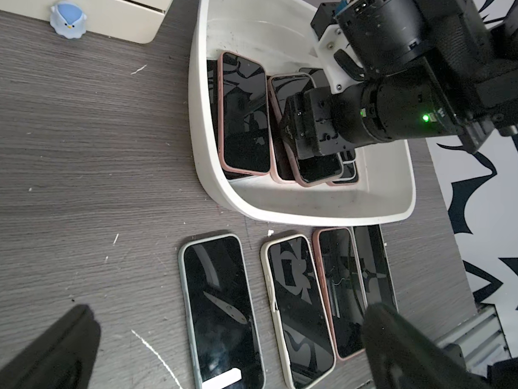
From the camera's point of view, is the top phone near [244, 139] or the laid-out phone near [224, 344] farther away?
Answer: top phone
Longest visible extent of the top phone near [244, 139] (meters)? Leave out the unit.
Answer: 0.150
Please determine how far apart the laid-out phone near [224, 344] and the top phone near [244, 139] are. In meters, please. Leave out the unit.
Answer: 0.206
